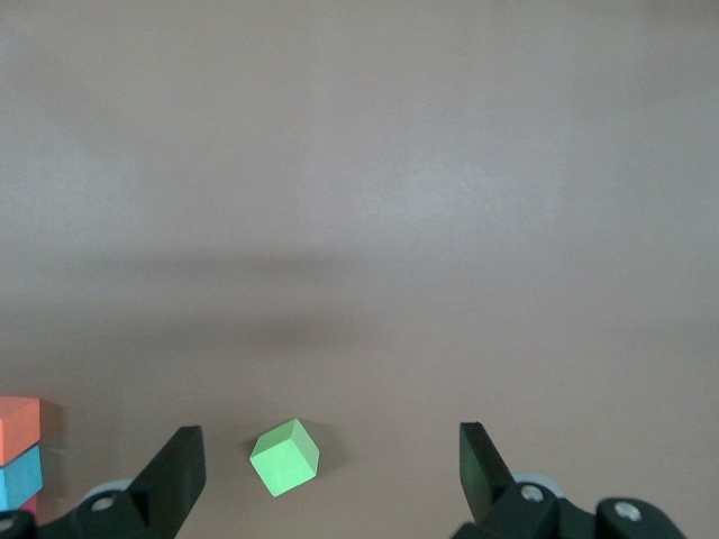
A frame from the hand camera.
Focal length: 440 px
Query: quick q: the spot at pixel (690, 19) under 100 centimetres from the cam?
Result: yes
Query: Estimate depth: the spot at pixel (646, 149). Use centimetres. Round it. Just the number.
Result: 55
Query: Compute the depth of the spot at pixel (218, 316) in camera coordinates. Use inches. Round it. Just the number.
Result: 22
